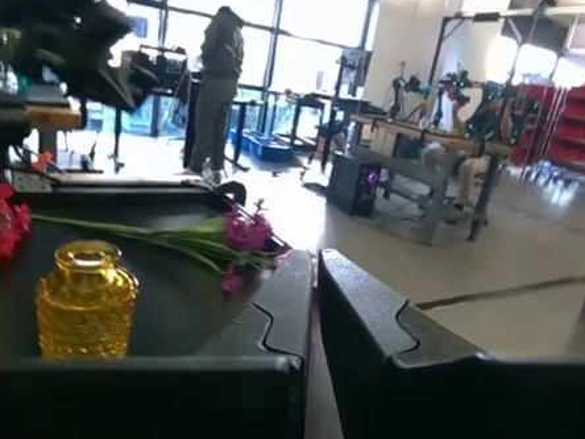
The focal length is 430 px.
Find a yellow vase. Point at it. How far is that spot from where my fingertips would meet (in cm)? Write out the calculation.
Where the fingertips would meet: pixel (322, 270), depth: about 10.9 cm
Yellow vase: pixel (87, 293), depth: about 32.4 cm
Forward = object depth - fingertip depth = 32.4 - 10.9 = 21.5 cm
Right of the fingertips: about -15.7 cm
Down from the fingertips: about 5.5 cm
Distance = sqrt(forward^2 + right^2 + down^2) = sqrt(21.5^2 + (-15.7)^2 + 5.5^2) = 27.2 cm
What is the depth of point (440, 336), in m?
0.064
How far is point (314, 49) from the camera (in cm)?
520.6
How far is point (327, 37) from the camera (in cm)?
516.3
